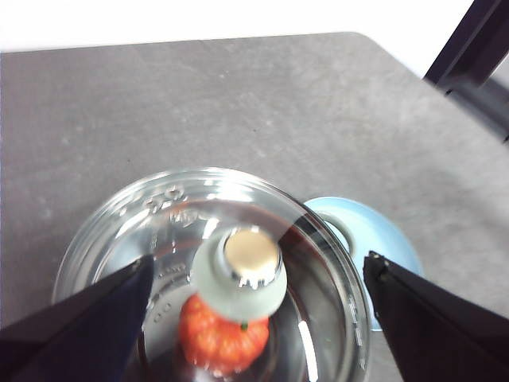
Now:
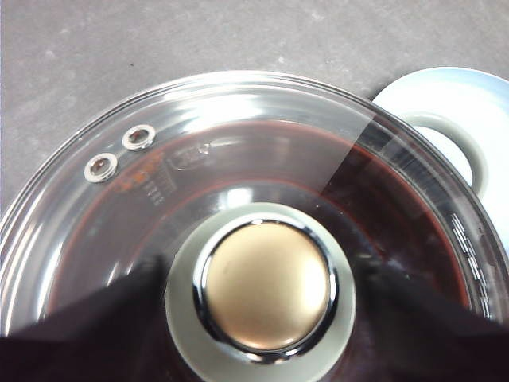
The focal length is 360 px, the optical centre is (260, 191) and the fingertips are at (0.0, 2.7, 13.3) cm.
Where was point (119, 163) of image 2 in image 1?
[162, 205]
